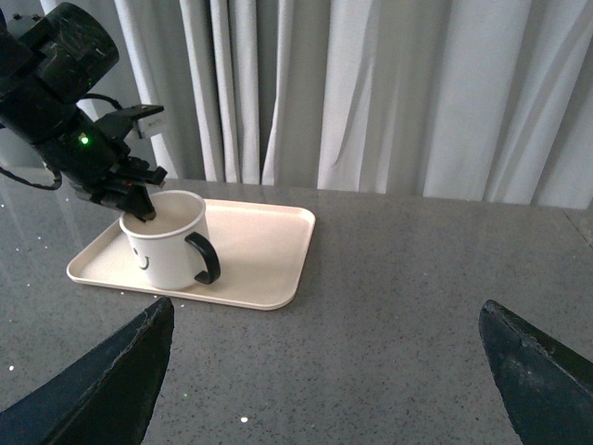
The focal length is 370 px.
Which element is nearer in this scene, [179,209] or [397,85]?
[179,209]

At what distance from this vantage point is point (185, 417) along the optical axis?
320mm

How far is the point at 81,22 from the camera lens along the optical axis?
300 millimetres

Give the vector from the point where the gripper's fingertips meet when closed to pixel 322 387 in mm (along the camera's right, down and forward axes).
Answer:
(17, 128, 244)

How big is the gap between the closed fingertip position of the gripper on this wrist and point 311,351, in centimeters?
29.9

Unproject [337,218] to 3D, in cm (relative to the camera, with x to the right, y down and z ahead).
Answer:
(6.7, -1.4, 60.4)

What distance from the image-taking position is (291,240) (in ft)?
1.79

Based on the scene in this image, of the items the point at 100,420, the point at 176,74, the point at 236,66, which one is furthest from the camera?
the point at 176,74

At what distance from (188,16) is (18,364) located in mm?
508

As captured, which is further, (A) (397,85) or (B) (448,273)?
(A) (397,85)

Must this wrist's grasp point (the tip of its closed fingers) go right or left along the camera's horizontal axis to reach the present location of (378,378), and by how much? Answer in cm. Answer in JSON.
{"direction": "right", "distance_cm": 7.0}

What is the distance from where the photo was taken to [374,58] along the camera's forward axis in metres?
0.52

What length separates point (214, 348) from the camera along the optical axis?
0.38 m

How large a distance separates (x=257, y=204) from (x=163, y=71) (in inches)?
11.31

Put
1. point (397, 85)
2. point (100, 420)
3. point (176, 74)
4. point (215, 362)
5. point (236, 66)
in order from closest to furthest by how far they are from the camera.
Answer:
point (100, 420) → point (215, 362) → point (397, 85) → point (236, 66) → point (176, 74)

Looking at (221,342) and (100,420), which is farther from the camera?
(221,342)

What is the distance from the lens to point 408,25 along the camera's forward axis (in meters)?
0.51

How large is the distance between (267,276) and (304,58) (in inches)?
13.72

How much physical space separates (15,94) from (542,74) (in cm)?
60.4

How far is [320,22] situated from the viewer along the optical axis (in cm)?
54.7

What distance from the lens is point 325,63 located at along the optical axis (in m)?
0.58

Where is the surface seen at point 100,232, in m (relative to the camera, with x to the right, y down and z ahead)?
(-0.306, 0.008, 0.572)

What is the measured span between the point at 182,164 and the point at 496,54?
0.57 m

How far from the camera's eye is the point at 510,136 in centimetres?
56.2

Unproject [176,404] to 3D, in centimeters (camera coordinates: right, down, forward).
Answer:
(-10.8, 16.0, 33.0)

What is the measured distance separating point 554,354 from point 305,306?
366 millimetres

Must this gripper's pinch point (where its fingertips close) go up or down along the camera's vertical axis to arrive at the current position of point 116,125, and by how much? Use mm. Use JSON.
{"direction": "up", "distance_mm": 125}
